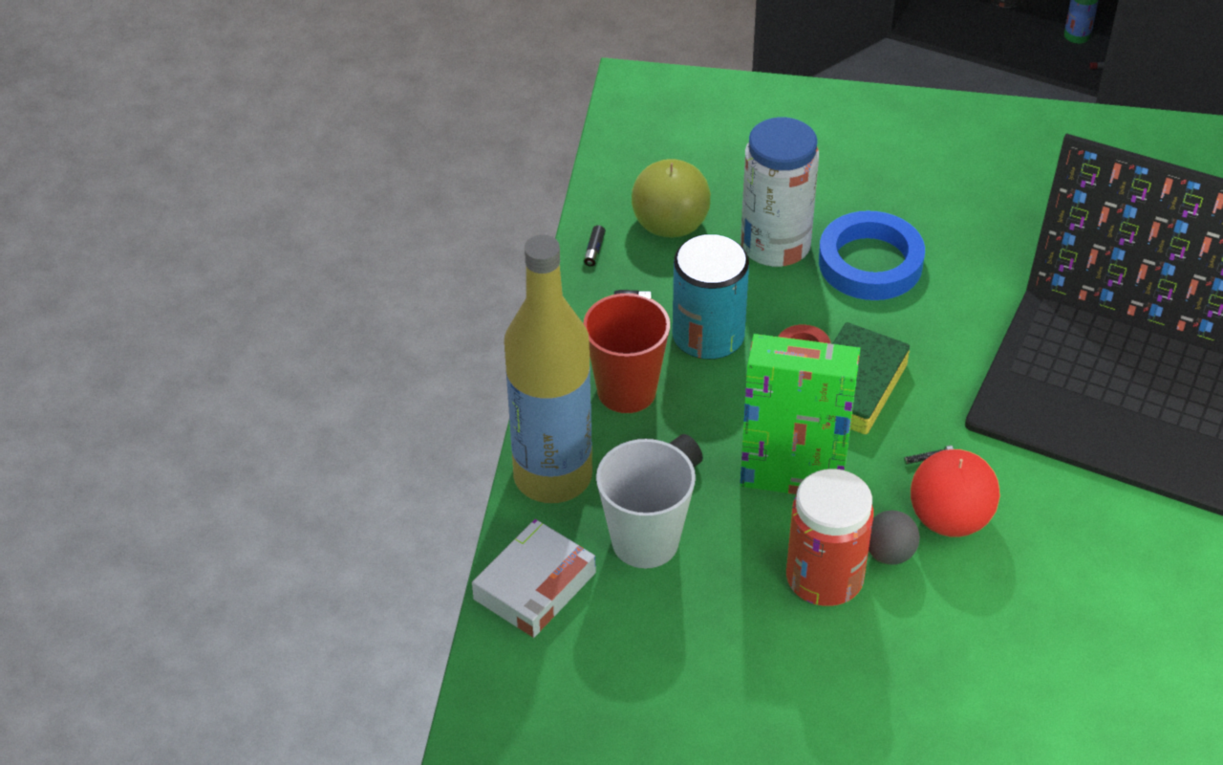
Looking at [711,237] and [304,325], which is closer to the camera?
[711,237]

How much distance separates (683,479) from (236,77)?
1924mm

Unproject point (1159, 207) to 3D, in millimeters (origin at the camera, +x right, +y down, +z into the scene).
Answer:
(534, -171, 1925)

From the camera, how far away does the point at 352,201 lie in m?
3.254

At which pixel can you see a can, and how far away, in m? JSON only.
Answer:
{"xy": [710, 296], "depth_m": 1.925}

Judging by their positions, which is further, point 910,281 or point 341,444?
point 341,444

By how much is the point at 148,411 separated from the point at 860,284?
1323 millimetres

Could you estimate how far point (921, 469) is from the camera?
1822mm

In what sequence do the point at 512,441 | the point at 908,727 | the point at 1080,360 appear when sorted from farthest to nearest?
the point at 1080,360
the point at 512,441
the point at 908,727

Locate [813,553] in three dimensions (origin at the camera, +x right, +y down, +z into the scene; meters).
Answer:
(0.178, 0.150, 1.734)

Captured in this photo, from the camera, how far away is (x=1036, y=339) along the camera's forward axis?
199.3cm

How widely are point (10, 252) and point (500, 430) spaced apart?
89.0cm

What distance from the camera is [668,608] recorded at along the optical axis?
5.880 feet

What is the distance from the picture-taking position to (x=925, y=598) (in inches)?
70.77

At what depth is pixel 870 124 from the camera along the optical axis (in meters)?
2.236

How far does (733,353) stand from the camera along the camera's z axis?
2.002 m

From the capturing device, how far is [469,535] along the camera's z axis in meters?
2.789

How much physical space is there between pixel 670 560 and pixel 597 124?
62.0cm
